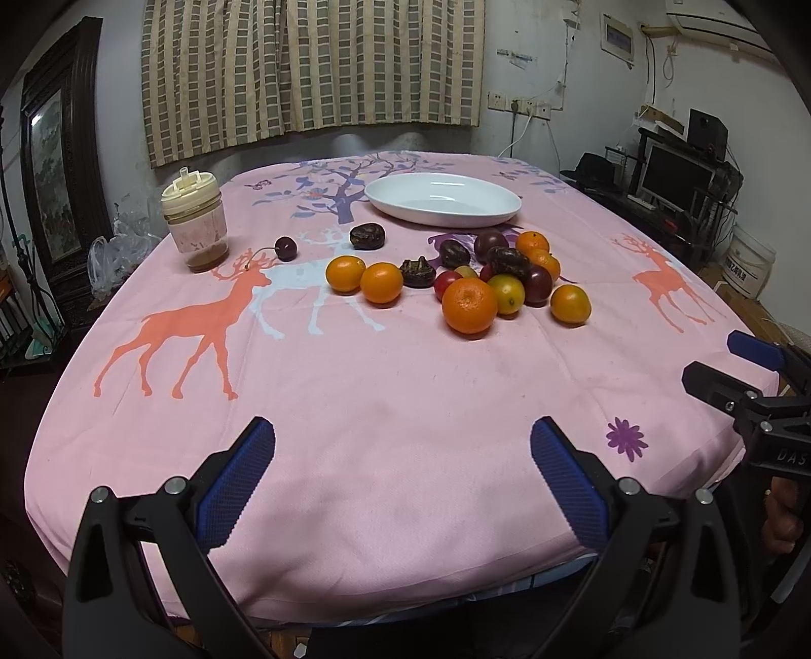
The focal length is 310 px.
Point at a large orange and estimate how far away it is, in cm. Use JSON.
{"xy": [470, 305], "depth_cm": 23.7}
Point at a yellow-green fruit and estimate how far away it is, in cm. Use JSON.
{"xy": [507, 293], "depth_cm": 25.5}
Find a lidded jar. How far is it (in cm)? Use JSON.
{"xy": [195, 223], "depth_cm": 30.4}
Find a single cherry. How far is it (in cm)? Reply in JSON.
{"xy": [285, 249], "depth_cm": 34.6}
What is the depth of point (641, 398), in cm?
18.5
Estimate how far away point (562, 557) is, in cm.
11.9
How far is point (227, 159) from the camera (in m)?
1.042
